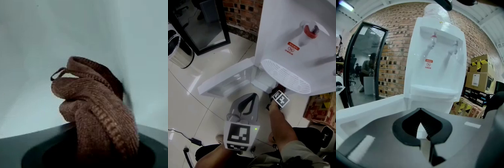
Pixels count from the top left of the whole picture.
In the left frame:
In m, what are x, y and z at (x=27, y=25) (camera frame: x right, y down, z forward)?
(-0.122, -0.116, 0.204)

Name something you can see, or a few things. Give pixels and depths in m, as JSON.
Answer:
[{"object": "bunched brown knitted cloth", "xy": [97, 116], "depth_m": 0.077}]

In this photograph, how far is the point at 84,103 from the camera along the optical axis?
0.09 metres

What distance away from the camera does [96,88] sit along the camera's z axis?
88 mm

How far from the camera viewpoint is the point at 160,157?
49mm

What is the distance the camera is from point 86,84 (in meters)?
0.09

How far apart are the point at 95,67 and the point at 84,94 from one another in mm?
31

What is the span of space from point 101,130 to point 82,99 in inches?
1.10

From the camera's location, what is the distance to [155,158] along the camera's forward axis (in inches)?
2.02

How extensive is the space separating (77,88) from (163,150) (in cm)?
7.5

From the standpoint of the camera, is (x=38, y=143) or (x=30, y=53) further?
(x=30, y=53)

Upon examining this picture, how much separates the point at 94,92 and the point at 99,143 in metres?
0.04

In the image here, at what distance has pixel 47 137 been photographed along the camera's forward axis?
0.08 meters

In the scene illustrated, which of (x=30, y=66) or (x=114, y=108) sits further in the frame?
(x=30, y=66)

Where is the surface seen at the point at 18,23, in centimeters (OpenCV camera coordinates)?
(-14.1, -12.0, 20.1)

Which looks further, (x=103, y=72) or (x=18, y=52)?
(x=18, y=52)

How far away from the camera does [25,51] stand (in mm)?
231

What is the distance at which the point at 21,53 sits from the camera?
0.23 m
